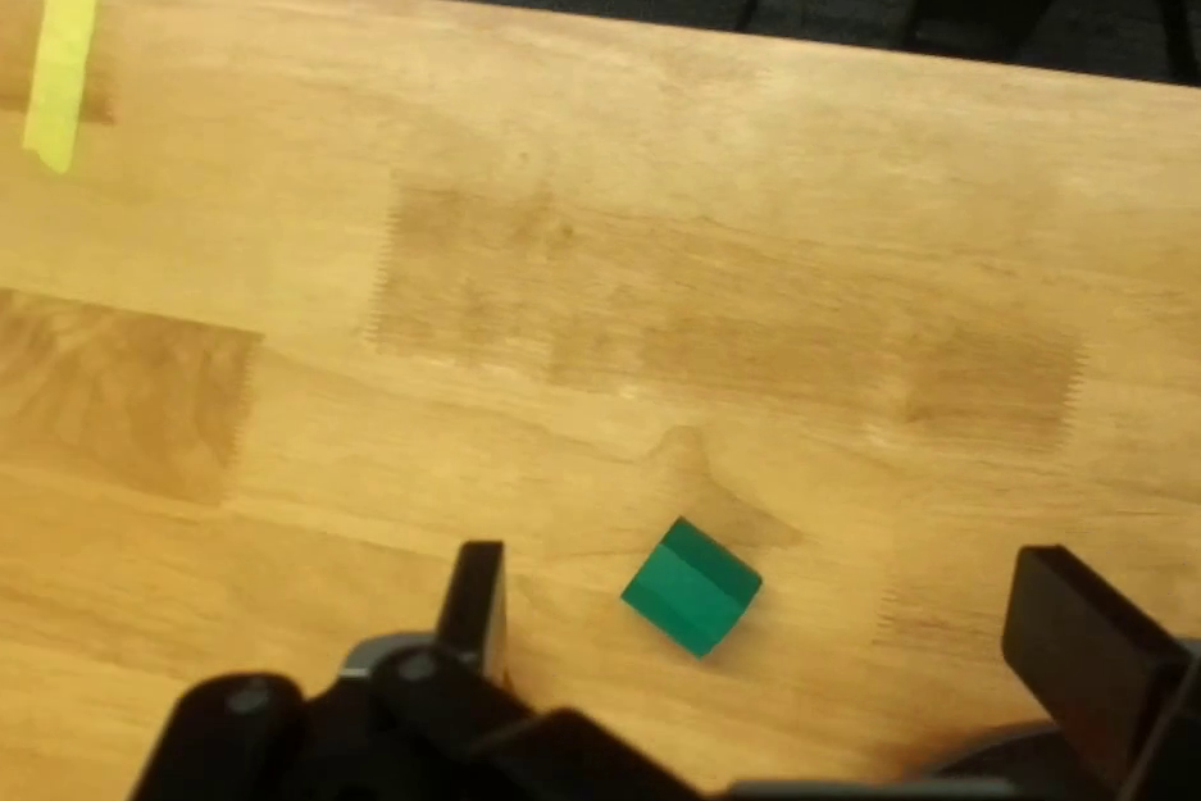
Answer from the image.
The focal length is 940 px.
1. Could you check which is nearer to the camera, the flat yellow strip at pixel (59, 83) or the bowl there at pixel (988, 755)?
the bowl there
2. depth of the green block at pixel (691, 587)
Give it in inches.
around 13.0in
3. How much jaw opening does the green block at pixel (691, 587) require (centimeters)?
around 3.9cm
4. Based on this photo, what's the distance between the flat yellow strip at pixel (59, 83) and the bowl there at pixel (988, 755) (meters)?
around 0.469m
